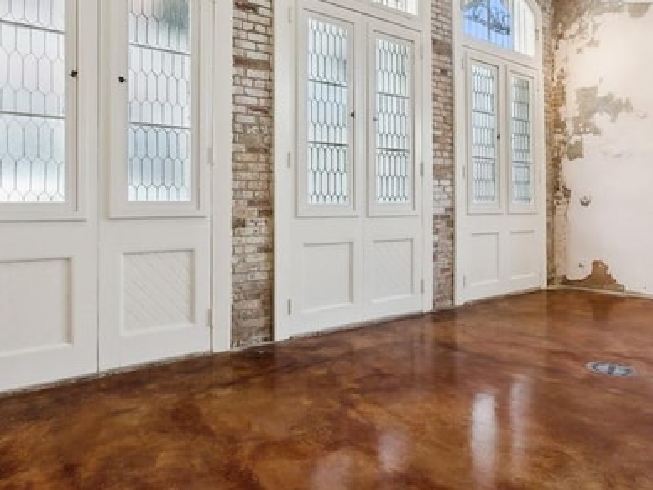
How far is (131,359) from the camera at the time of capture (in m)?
3.38

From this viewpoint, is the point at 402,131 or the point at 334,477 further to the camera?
the point at 402,131

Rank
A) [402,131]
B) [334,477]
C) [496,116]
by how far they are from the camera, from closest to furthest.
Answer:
1. [334,477]
2. [402,131]
3. [496,116]

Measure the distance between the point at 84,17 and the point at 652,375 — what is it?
402 centimetres

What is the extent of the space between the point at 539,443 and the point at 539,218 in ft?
14.4

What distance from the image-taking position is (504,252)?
18.7 ft

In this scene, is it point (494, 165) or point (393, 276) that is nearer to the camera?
point (393, 276)

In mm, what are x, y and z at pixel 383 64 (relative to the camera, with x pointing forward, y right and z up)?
(4512, 521, 1638)

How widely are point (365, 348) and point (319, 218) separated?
1.09m

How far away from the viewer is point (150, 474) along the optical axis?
81.9 inches

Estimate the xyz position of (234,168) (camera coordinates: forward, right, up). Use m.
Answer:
(3.69, -0.66, 0.56)

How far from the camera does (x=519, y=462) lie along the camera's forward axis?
206cm

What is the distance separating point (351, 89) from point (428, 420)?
282cm

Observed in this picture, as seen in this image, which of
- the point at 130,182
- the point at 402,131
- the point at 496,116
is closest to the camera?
the point at 130,182

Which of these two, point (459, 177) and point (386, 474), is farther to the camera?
point (459, 177)

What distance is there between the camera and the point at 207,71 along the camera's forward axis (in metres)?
3.50

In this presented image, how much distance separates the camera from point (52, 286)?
308 centimetres

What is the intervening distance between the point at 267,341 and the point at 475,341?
5.17 feet

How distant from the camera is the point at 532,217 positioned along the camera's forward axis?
602 centimetres

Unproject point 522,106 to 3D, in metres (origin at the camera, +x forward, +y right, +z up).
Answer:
(5.89, 2.34, 1.65)

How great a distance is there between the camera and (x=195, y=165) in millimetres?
3519

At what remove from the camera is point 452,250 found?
514 centimetres

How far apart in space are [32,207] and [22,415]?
1.10 metres
